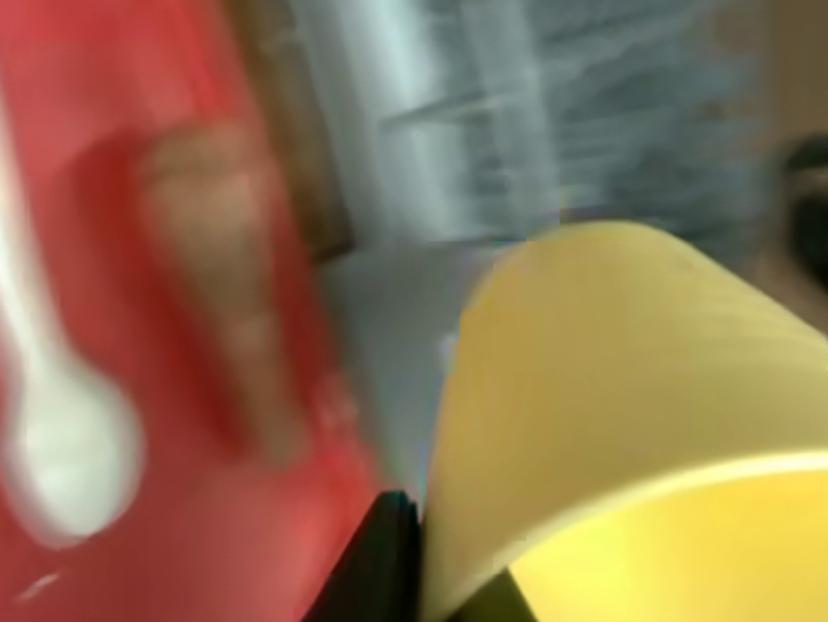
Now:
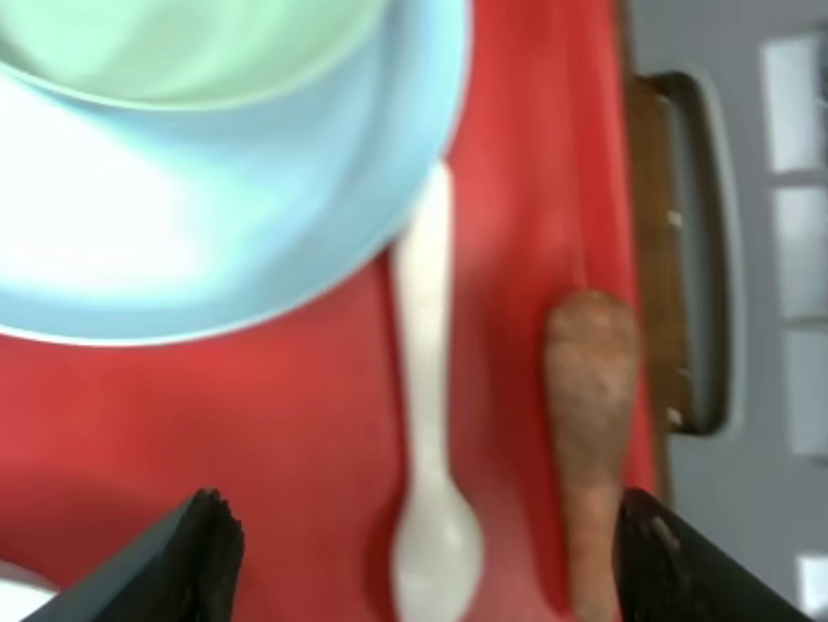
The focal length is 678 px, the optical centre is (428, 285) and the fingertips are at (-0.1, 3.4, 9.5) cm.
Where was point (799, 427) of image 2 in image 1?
[428, 217]
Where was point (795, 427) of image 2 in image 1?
[424, 218]
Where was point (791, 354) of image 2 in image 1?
[414, 149]
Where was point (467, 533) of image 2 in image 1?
[111, 403]
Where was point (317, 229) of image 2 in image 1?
out of view
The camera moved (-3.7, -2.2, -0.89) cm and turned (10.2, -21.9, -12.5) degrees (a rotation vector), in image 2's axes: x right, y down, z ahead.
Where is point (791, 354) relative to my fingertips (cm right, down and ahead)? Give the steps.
Same point in image 1: (414, 149)
Lens distortion: small
Corrected for the turn = (414, 149) rotated by (-10.2, 21.9, 12.5) degrees = (699, 296)
Shift in x = 699 − 791 = -92 px
Pixels from centre = 699 − 428 = 271 px
Depth = (focal length × move right − pixels from centre × move ahead) / shift = (678 × (-3.7) − 271 × (-0.89)) / (-92) = (-2508.6 − (-241.19)) / (-92) = -2267.41 / (-92) = 24.6 cm
Right of the camera ≈ 13.3 cm
Down from the camera ≈ 2.6 cm
Offset = (right, down, depth) − fingertips = (13.3, 2.6, 24.6) − (-0.1, 3.4, 9.5) = (13.4, -0.8, 15.1) cm
Between the fingers? no
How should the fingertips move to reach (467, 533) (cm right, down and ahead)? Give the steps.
Same point in image 1: (111, 403)
Lens distortion: small
Corrected for the turn = (111, 403) rotated by (-10.2, 21.9, 12.5) degrees = (354, 473)
Shift in x = 354 − 467 = -113 px
Pixels from centre = 354 − 428 = -74 px
Depth = (focal length × move right − pixels from centre × move ahead) / shift = (678 × (-3.7) − (-74) × (-0.89)) / (-113) = (-2508.6 − 65.86) / (-113) = -2574.46 / (-113) = 22.8 cm
Right of the camera = (x − centre x) × depth / focal length = (467 − 428) × 22.8 / 678 = 1.3 cm
Down from the camera = (y − centre y) × depth / focal length = (533 − 285) × 22.8 / 678 = 8.3 cm
Offset = (right, down, depth) − fingertips = (1.3, 8.3, 22.8) − (-0.1, 3.4, 9.5) = (1.4, 4.9, 13.3) cm
Between the fingers? no
